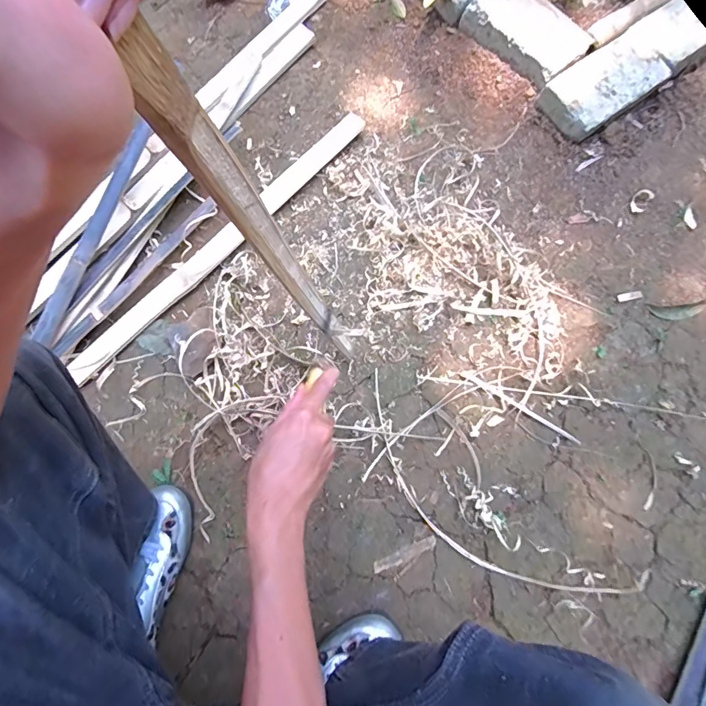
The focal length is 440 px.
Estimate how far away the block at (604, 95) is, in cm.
75.6
